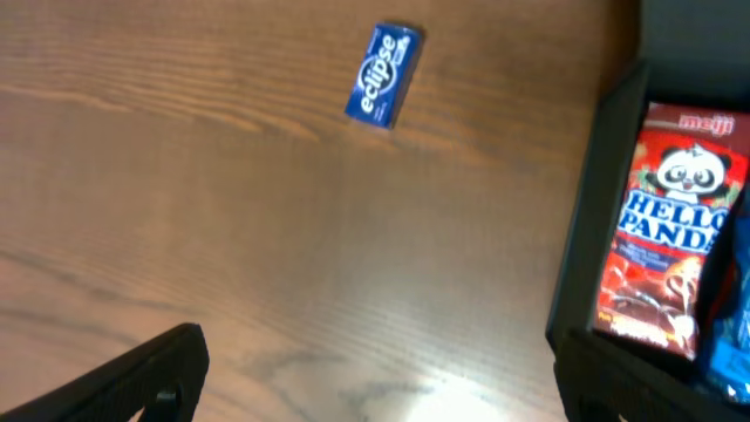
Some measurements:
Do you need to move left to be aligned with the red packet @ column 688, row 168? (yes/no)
No.
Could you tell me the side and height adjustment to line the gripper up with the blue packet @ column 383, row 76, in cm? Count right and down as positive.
+0.5, -3.7
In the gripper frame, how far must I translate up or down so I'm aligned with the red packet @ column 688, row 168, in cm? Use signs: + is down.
-0.2
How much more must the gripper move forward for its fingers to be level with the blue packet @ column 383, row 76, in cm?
24.2
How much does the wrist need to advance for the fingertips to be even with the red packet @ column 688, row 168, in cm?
12.9
